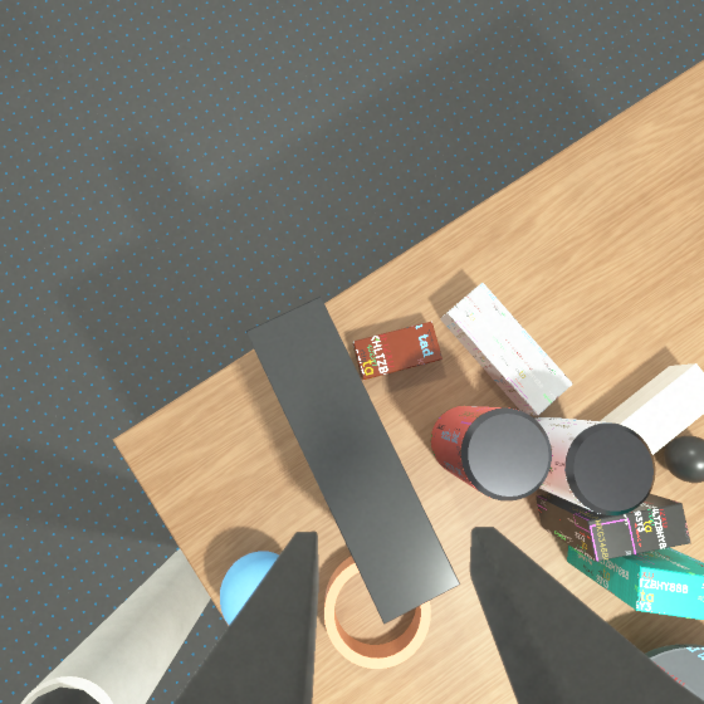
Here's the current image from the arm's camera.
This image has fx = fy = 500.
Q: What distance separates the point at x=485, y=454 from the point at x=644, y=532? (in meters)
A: 0.14
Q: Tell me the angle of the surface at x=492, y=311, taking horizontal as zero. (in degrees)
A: 0
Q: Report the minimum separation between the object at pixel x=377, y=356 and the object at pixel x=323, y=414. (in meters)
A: 0.01
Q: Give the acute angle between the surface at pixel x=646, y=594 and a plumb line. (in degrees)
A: 90
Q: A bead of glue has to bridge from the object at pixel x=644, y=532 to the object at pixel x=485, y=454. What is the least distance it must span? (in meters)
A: 0.05
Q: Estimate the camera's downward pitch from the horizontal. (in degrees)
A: 84
